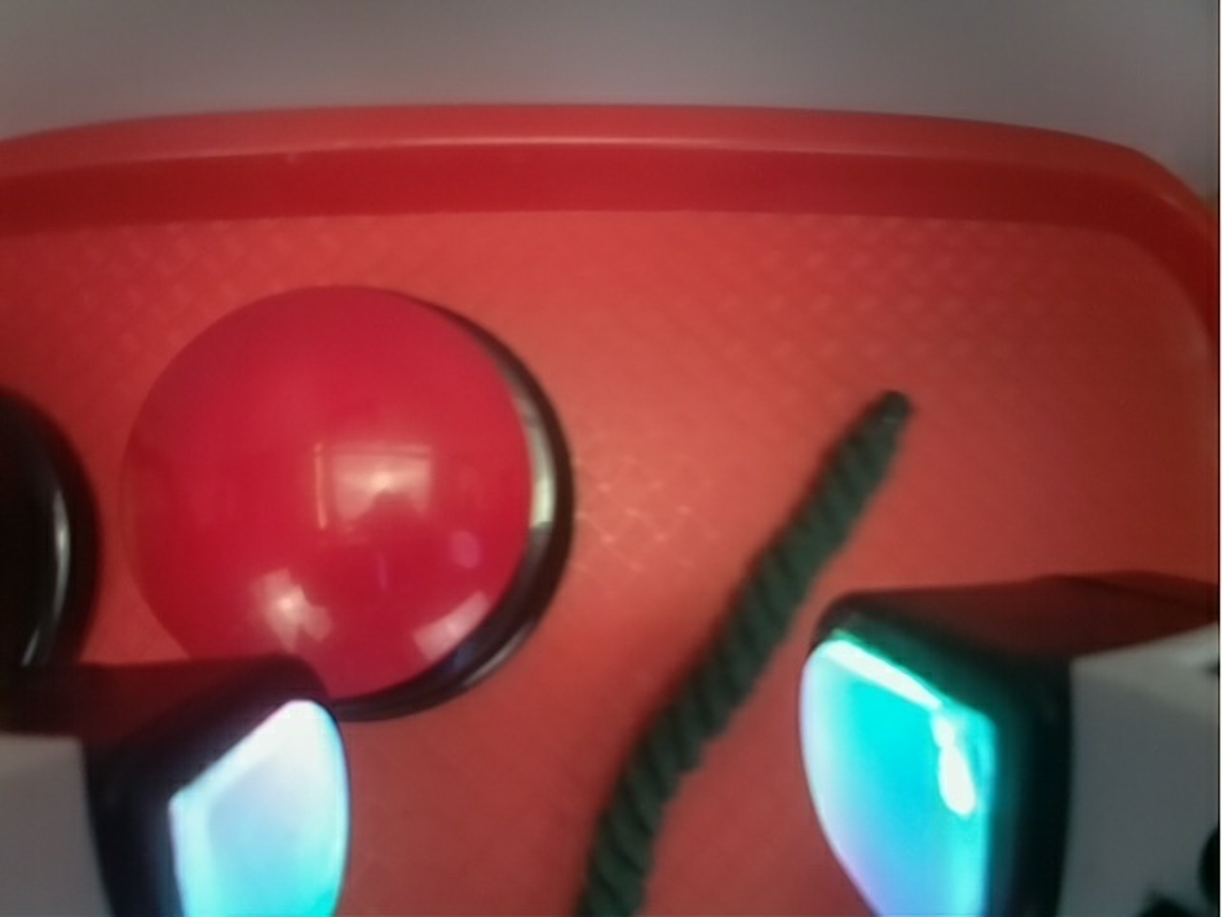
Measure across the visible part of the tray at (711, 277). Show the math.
Physical size ~ 15.0 cm
Edges: (609, 109), (609, 789)
Size in pixels = 789 - 109 = 680 px
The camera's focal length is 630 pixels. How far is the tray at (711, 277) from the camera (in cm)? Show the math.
Distance = focal length * physical size / size in pixels = 630 * 15.0 / 680 = 13.9 cm
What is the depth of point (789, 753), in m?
0.13
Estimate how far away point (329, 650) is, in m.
0.10
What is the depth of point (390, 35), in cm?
12.2
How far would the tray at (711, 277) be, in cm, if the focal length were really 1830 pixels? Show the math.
Distance = focal length * physical size / size in pixels = 1830 * 15.0 / 680 = 40.4 cm
